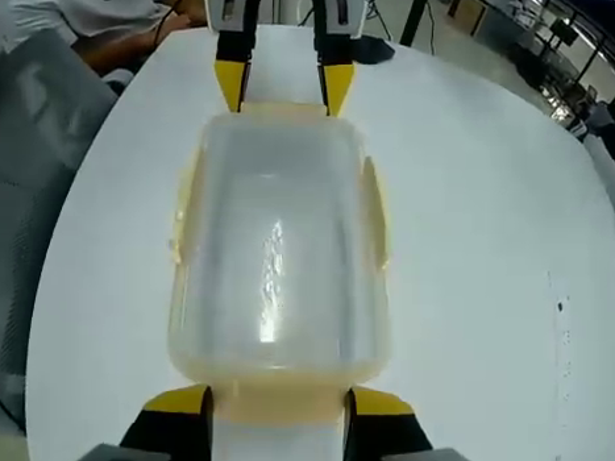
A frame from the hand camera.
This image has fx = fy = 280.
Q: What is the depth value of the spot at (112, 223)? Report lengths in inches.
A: 8.1 in
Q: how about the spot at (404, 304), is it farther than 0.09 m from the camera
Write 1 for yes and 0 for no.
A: 1
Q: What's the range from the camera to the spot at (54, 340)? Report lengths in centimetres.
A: 14.8 cm
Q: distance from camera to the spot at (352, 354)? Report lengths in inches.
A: 6.5 in
